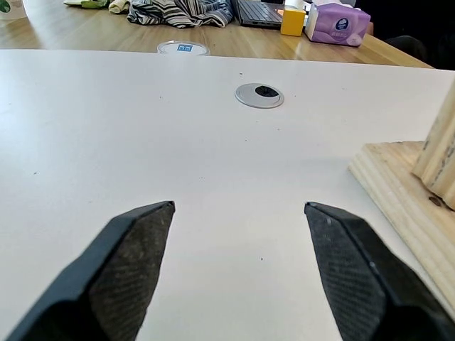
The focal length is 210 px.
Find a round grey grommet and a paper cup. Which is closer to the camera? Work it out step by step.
Round grey grommet: pixel (257, 95), depth ≈ 25.9 cm
Paper cup: pixel (15, 12), depth ≈ 44.3 cm
Comparison: 25.9 < 44.3
Answer: round grey grommet
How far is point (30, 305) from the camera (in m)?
0.10
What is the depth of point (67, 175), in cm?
15.3
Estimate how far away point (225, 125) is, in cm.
21.4
